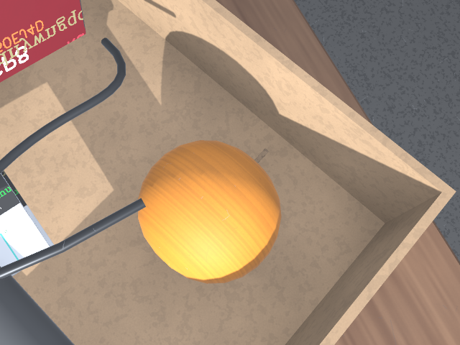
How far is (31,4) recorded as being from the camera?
20.3cm

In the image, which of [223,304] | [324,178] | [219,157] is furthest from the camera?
[324,178]

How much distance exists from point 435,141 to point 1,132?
1167 mm

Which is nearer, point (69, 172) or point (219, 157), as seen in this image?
point (219, 157)

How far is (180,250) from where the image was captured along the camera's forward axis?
0.665 feet

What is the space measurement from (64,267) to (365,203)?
6.57 inches

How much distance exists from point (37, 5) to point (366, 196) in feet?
0.602

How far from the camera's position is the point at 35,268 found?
0.256 m

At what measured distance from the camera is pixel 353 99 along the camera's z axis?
0.950 feet

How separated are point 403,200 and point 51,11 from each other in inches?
7.22

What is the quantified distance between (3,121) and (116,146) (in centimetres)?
6.8

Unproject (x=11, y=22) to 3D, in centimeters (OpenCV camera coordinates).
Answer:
(-9.1, -6.2, 19.9)

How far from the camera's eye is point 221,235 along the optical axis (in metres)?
0.198

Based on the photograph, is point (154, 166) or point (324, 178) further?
point (324, 178)

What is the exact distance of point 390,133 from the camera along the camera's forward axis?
1.241m

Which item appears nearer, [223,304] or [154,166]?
[154,166]

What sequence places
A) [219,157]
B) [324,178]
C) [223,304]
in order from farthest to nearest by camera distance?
[324,178] > [223,304] > [219,157]

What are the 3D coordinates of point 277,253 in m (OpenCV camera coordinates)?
(0.026, 0.044, 0.260)

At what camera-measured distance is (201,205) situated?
0.646 ft

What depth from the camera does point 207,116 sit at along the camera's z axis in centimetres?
28.2

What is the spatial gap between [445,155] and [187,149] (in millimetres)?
1161

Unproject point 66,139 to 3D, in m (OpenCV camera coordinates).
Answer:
(-0.094, -0.019, 0.277)

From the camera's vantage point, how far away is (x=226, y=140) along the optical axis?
0.278 metres
